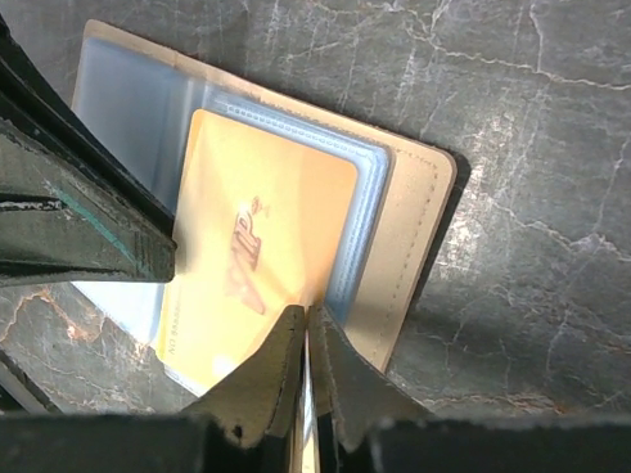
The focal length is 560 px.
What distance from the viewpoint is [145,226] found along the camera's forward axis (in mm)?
159

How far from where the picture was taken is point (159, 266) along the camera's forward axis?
0.17m

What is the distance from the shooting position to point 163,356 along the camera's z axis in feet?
0.60

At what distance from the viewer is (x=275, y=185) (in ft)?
0.50

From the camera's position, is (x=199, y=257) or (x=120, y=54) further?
(x=120, y=54)

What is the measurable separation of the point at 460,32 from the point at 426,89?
0.01 meters

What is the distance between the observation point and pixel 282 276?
15.6 centimetres

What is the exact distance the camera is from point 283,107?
0.16 metres

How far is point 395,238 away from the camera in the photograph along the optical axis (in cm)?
13.9

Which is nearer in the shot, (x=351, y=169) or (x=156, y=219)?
(x=351, y=169)

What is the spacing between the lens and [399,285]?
0.462ft

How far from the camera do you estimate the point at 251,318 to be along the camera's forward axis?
0.535 feet

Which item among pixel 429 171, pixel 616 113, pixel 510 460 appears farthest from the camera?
pixel 429 171

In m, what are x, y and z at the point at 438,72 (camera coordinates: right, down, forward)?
(0.030, -0.039, 0.134)

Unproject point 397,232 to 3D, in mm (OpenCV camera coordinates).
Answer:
(20, -1, 139)

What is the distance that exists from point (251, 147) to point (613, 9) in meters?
0.09

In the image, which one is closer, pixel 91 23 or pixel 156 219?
pixel 156 219

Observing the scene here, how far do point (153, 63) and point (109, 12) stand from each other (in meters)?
0.04

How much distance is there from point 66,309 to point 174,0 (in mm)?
141

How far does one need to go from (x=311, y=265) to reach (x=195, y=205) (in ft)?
0.14

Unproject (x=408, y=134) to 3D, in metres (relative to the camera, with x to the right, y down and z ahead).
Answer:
(0.023, -0.026, 0.140)

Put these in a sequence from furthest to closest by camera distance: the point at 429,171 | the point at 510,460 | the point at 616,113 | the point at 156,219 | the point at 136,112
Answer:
the point at 136,112 → the point at 156,219 → the point at 429,171 → the point at 616,113 → the point at 510,460

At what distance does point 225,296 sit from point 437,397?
2.66 inches
